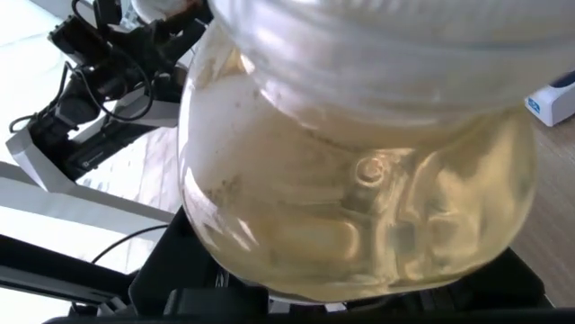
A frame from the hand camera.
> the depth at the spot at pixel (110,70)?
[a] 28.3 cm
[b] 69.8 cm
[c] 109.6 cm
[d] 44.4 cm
d
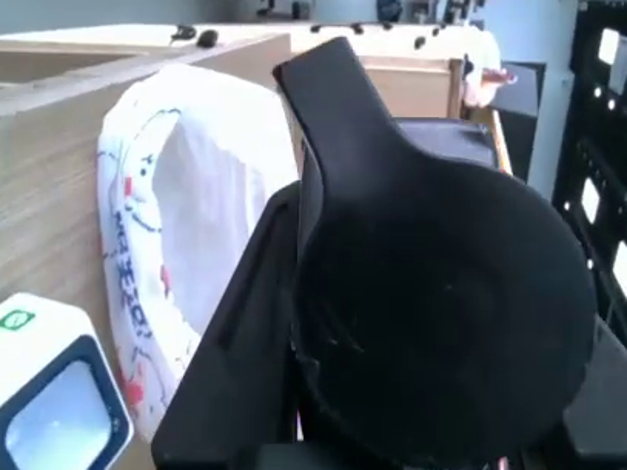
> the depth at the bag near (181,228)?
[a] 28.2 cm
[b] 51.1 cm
b
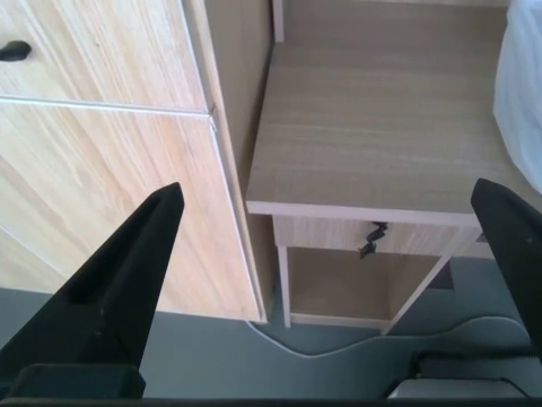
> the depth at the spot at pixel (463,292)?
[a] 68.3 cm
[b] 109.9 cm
b
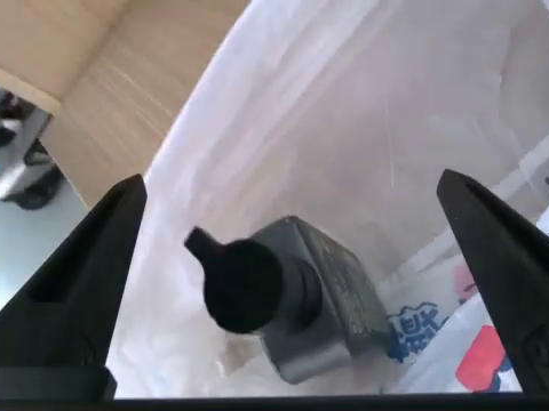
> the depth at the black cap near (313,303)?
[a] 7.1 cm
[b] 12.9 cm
b
